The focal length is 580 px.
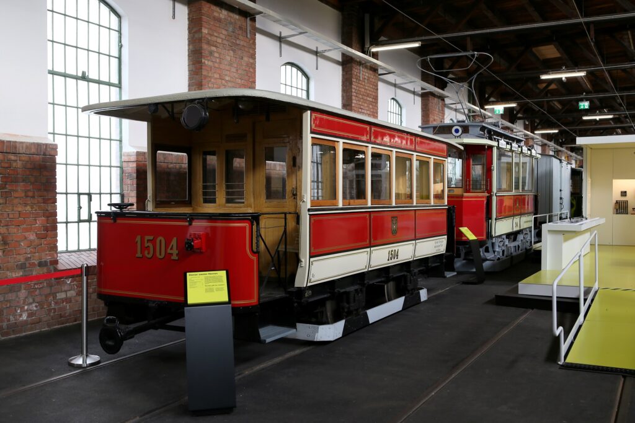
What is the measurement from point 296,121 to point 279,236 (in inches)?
54.7

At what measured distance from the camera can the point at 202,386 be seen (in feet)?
15.6

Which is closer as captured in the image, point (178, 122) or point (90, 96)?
point (178, 122)

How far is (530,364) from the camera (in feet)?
20.1

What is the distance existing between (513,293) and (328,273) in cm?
431

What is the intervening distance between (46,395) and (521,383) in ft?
14.2

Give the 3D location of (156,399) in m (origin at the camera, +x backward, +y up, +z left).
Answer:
(-5.07, -1.63, 1.40)

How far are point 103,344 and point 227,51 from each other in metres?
6.52

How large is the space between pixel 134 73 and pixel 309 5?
228 inches

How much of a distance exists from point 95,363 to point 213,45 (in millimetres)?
5999

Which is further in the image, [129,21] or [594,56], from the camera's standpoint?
[594,56]

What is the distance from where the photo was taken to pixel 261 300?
5957 millimetres

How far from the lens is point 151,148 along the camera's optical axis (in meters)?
6.95

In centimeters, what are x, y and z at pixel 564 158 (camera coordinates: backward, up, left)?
(-4206, 385, -1782)

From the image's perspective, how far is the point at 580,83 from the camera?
1032 inches

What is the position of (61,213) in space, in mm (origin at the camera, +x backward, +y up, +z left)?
(-8289, -26, 3635)

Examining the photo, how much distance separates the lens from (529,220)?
53.6 feet

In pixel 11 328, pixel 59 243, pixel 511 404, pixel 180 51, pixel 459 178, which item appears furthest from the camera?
pixel 459 178

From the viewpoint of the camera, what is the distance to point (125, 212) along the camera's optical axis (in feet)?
19.8

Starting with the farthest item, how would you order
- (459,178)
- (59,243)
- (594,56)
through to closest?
(594,56) → (459,178) → (59,243)

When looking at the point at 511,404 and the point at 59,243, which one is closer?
the point at 511,404

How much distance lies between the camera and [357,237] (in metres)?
7.35

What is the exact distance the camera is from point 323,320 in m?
7.18
